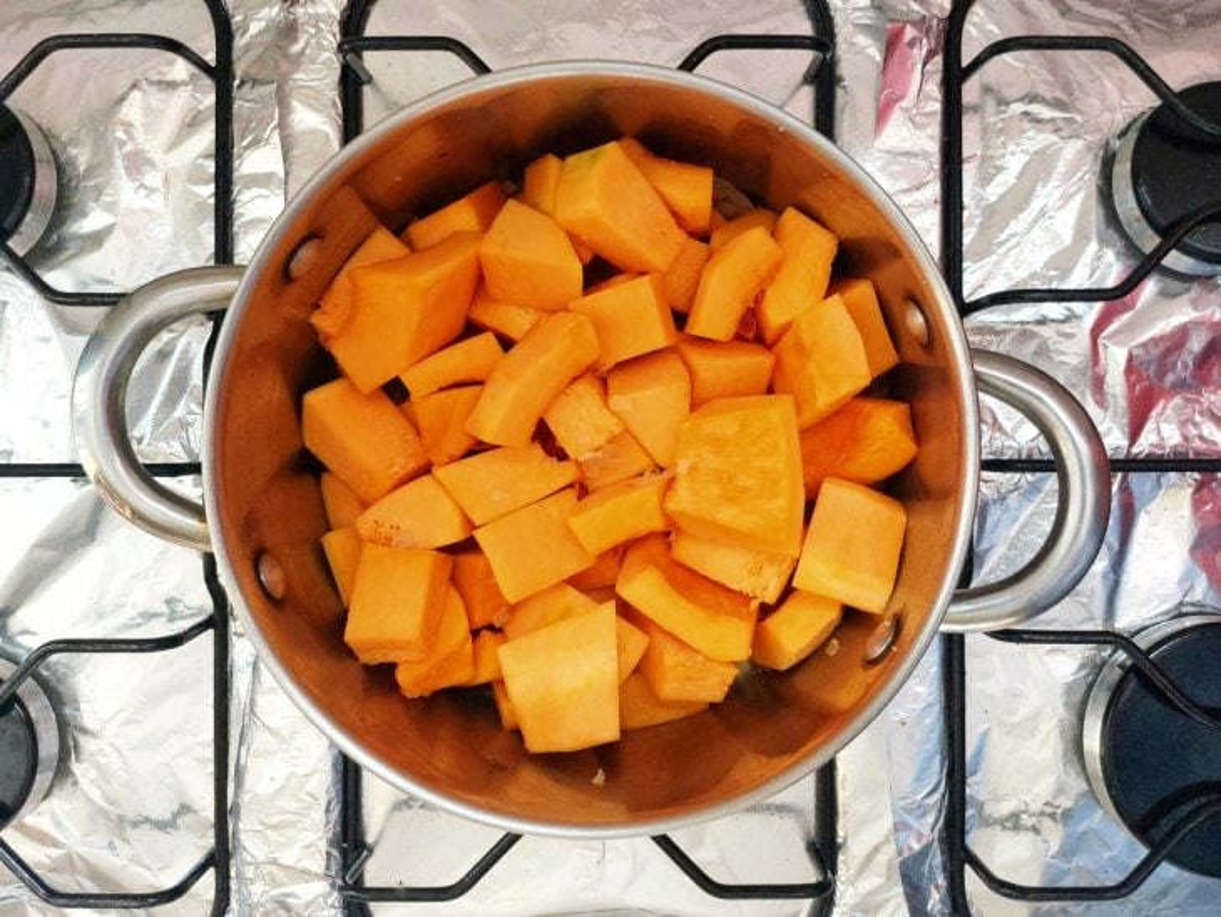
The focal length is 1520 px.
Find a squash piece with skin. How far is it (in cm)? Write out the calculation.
Location: (532, 379)
Endpoints: (480, 439), (586, 318)
Size in the image = √((586 − 480)² + (439 − 318)²) = 161 px
Physical size ≈ 5.3 cm
Depth = focal length × physical size / size in the image = 1520 × 5.3 / 161 = 50.0 cm
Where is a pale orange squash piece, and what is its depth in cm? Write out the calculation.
Location: (740, 474)
Endpoints: (735, 399), (746, 548)
Size in the image = √((746 − 735)² + (548 − 399)²) = 149 px
Physical size ≈ 4.9 cm
Depth = focal length × physical size / size in the image = 1520 × 4.9 / 149 = 50.0 cm
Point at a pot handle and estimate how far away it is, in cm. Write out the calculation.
Location: (112, 400)
Endpoints: (126, 514), (156, 280)
Size in the image = √((156 − 126)² + (514 − 280)²) = 236 px
Physical size ≈ 7.3 cm
Depth = focal length × physical size / size in the image = 1520 × 7.3 / 236 = 47.0 cm
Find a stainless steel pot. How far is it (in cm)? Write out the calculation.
Location: (291, 506)
Endpoints: (74, 397), (1103, 531)
Size in the image = √((1103 − 74)² + (531 − 397)²) = 1038 px
Physical size ≈ 34.0 cm
Depth = focal length × physical size / size in the image = 1520 × 34.0 / 1038 = 49.8 cm
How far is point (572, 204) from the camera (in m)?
0.503
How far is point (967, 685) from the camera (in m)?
0.573
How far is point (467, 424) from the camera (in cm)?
50.8
